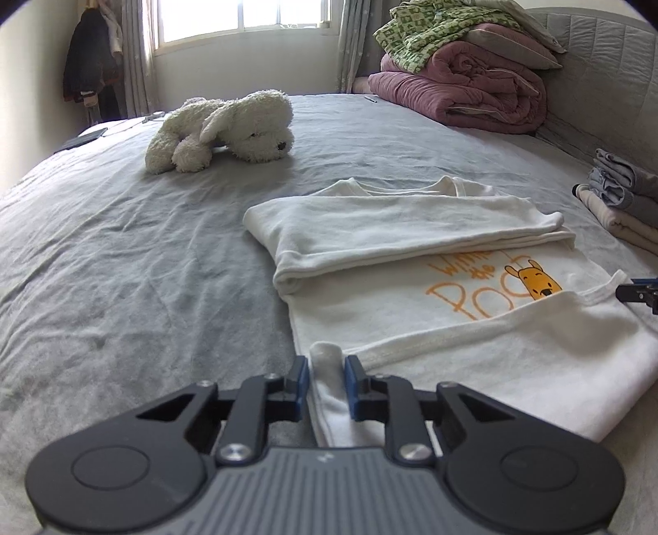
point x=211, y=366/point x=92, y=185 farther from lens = point x=92, y=185
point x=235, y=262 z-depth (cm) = 24.7
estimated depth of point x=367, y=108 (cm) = 91.8
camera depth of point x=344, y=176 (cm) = 39.3
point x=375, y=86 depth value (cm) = 110.0
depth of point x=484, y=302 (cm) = 21.2
